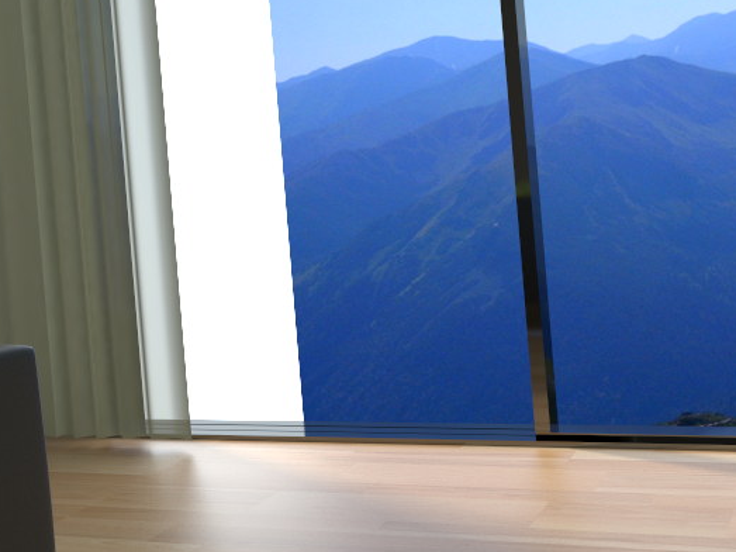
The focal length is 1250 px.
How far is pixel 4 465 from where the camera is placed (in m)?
1.60

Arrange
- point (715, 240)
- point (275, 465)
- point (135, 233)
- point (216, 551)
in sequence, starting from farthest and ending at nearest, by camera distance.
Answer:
point (715, 240)
point (135, 233)
point (275, 465)
point (216, 551)

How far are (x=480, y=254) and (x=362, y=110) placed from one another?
4.71ft

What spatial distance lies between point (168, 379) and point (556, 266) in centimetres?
621

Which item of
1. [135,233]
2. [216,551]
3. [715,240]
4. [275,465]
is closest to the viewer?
[216,551]

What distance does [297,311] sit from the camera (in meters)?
9.68

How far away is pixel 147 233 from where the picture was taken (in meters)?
3.82

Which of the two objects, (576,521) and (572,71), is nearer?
(576,521)

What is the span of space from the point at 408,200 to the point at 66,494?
6609 millimetres

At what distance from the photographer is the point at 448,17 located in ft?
31.6

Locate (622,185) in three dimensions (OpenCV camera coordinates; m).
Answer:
(1.89, -0.69, 9.55)

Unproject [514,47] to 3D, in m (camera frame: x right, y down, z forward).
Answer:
(0.41, -0.65, 3.54)

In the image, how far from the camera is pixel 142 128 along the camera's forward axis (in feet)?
12.5

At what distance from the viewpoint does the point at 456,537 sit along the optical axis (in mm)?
2800

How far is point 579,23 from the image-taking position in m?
9.49

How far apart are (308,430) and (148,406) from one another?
51cm

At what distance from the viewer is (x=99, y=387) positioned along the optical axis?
3.94 m

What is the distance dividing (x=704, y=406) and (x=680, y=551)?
7.19m

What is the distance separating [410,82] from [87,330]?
6.14 metres

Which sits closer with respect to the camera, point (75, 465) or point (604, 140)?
point (75, 465)

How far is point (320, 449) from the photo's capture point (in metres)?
3.73

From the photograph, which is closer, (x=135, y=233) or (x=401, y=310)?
(x=135, y=233)

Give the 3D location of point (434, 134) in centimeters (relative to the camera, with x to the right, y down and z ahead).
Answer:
(51, -110, 973)
